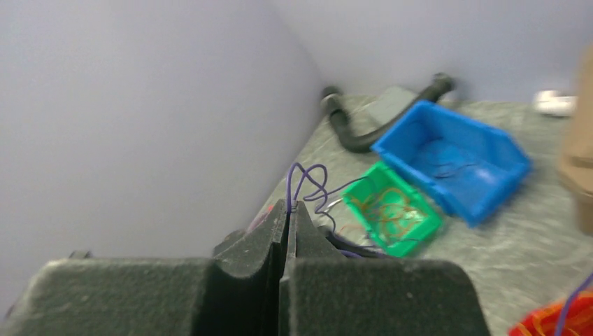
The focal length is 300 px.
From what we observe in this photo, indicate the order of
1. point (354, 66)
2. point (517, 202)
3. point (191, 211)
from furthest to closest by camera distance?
1. point (354, 66)
2. point (191, 211)
3. point (517, 202)

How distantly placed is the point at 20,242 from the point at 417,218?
0.82 meters

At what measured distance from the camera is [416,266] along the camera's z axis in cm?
3.2

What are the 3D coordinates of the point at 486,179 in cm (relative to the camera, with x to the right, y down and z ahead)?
(36.4, 2.6, 59.5)

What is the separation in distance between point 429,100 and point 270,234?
0.68 m

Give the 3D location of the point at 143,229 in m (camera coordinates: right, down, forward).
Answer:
(-0.403, 0.159, 0.765)

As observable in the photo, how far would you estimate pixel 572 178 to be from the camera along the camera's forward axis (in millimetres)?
350

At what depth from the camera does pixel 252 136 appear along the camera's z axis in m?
0.91

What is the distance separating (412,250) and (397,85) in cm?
46.9

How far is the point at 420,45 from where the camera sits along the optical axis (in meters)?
0.69

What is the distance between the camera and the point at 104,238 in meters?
0.71

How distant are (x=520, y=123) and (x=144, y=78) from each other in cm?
83.2

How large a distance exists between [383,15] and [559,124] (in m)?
0.42

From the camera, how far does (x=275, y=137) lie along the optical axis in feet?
3.17

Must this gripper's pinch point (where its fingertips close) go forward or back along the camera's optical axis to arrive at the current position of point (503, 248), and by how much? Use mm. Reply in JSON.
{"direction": "forward", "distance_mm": 364}

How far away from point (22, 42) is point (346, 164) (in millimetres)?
739

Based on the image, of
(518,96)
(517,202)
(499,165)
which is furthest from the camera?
(518,96)

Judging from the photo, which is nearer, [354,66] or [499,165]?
[499,165]

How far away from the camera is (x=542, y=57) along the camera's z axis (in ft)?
1.81

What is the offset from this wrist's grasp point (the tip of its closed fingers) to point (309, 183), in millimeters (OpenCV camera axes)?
(27, 31, 735)

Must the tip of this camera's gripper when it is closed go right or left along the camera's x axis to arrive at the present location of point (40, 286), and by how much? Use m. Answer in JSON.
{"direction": "left", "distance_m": 0.022}

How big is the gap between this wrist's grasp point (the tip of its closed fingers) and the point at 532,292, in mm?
504

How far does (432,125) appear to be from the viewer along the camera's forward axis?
0.69 m

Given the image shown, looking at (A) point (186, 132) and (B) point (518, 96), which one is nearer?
(B) point (518, 96)

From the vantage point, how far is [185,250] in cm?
84.8

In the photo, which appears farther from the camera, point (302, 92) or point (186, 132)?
point (302, 92)

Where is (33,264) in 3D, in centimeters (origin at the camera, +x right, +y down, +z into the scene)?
(-56.9, 20.6, 63.6)
